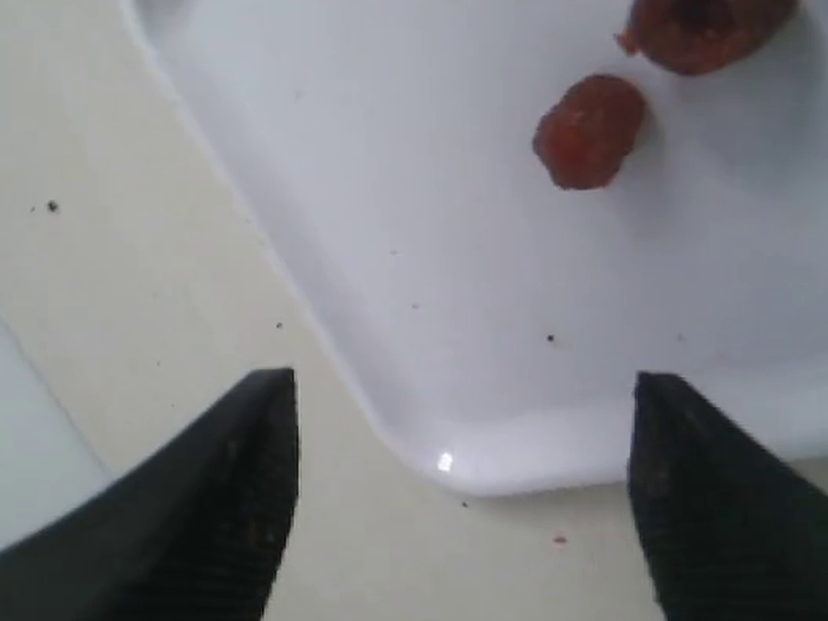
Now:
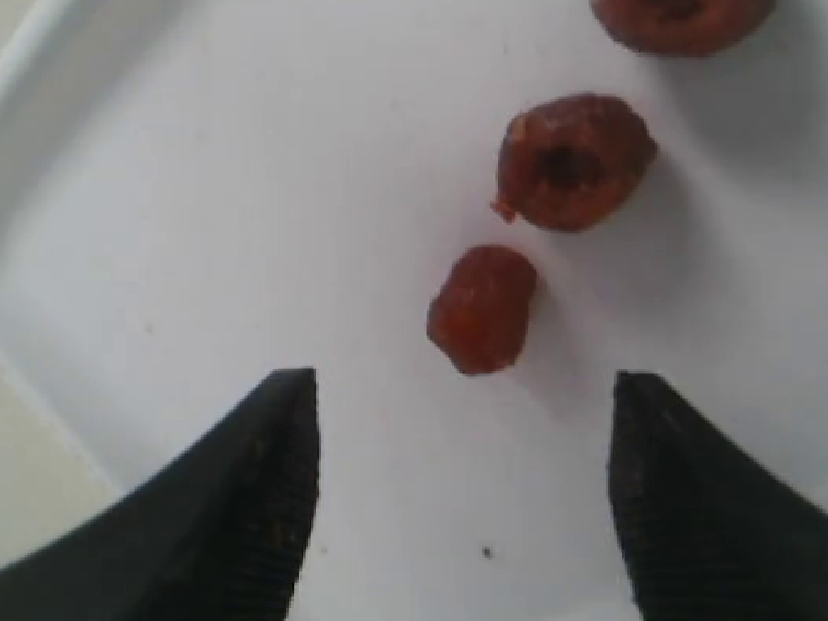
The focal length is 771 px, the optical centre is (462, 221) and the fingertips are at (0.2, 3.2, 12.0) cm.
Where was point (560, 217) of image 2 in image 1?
[680, 59]
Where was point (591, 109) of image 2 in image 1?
out of view
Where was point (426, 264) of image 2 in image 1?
[545, 84]
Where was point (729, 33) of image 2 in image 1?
out of view
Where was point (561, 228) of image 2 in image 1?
[679, 70]
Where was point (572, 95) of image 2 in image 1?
out of view
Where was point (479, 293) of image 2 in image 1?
[586, 118]
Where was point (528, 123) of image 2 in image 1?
out of view
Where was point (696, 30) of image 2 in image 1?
out of view
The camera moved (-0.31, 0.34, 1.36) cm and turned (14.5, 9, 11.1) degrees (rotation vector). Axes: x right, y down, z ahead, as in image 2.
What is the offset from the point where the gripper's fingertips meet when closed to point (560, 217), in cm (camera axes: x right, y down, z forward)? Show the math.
Match in image 1: (680, 59)
Lens distortion: small
With the camera's turn undone = (680, 59) rotated by (-14.5, -9, -11.1) degrees = (535, 232)
Shift in x = 535 - 560 = -25 px
Pixels from centre = 535 - 462 = 73 px
Depth = (focal length · move right - pixels from centre · move ahead) / shift = (771 · (-0.31) - 73 · 1.36) / (-25) = (-239.01 - 99.28) / (-25) = -338.29 / (-25) = 13.5 cm
Right of the camera = (x - centre x) · depth / focal length = (560 - 462) · 13.5 / 771 = 1.7 cm
Down from the camera = (y - centre y) · depth / focal length = (217 - 221) · 13.5 / 771 = -0.1 cm
Offset = (right, down, depth) - fingertips = (1.7, -0.1, 13.5) - (0.2, 3.2, 12.0) = (1.5, -3.3, 1.5) cm
Between the fingers? no
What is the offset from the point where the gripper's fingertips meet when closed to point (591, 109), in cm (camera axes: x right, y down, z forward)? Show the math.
Match in image 1: out of view, so can't triangulate
Estimated depth ≈ 13.2 cm
Right of the camera = (x - centre x) · depth / focal length = (591 - 462) · 13.2 / 771 = 2.2 cm
Down from the camera = (y - centre y) · depth / focal length = (109 - 221) · 13.2 / 771 = -1.9 cm
Offset = (right, down, depth) - fingertips = (2.2, -1.9, 13.2) - (0.2, 3.2, 12.0) = (2.0, -5.1, 1.2) cm
Between the fingers? no
